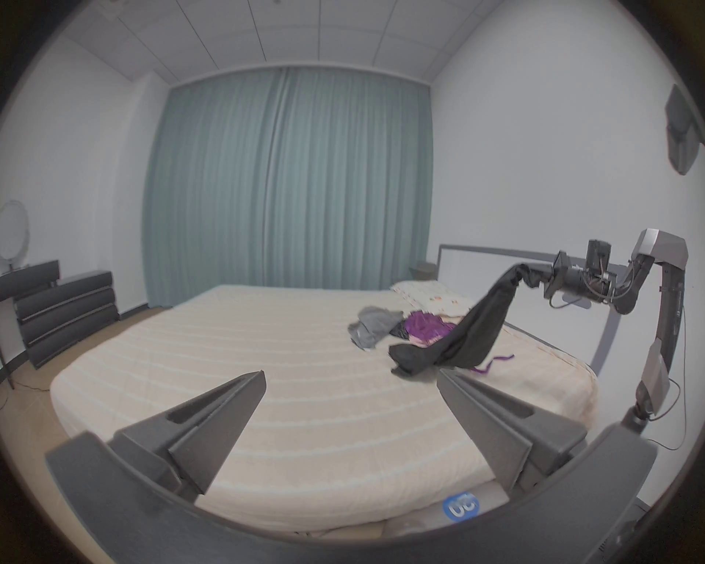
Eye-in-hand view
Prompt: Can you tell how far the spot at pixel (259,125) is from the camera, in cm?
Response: About 148 cm from the camera.

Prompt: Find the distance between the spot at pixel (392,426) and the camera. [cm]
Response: It's 37 cm away.

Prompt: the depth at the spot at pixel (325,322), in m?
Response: Roughly 0.93 m.

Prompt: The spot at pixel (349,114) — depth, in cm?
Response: 159 cm.

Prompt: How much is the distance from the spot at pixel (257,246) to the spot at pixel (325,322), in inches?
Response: I'd say 49 in.

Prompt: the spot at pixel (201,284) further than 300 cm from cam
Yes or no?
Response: no

